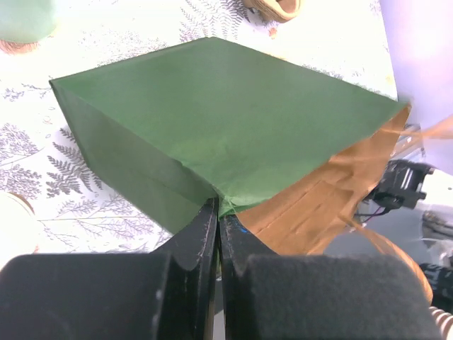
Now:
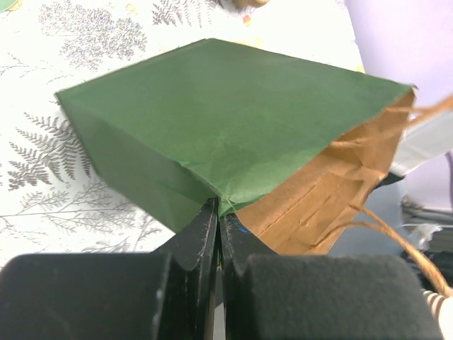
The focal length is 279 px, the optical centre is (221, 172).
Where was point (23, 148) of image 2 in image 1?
[59, 161]
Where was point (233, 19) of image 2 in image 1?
[259, 33]
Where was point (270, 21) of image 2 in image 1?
[297, 32]
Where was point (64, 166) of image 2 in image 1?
[93, 177]
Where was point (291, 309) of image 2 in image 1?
on the gripper
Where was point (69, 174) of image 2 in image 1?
[97, 185]
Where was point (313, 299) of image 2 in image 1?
on the gripper
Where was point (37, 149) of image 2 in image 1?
[70, 162]
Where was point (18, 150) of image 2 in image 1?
[54, 163]
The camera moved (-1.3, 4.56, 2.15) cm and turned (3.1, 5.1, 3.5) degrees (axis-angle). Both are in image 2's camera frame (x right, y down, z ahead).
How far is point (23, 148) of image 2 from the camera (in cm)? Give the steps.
Match in image 1: (59, 161)
Lens distortion: small
Corrected for the turn = (59, 161) rotated by (-3.1, -5.1, -3.5) degrees = (24, 187)
Disparity in y = 187 − 148 = 39 px
Pixels from centre = 187 − 172 = 15 px
Depth = (focal length × move down − pixels from centre × move ahead) / disparity = (279 × 4.56 − 15 × 2.15) / 39 = (1272.24 − 32.25) / 39 = 1239.99 / 39 = 31.8 cm
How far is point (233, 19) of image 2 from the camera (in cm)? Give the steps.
Match in image 1: (259, 33)
Lens distortion: small
Corrected for the turn = (259, 33) rotated by (-3.1, -5.1, -3.5) degrees = (226, 51)
Disparity in y = 51 − 19 = 32 px
Pixels from centre = 51 − 172 = -121 px
Depth = (focal length × move down − pixels from centre × move ahead) / disparity = (279 × 4.56 − (-121) × 2.15) / 32 = (1272.24 − (-260.15)) / 32 = 1532.39 / 32 = 47.9 cm
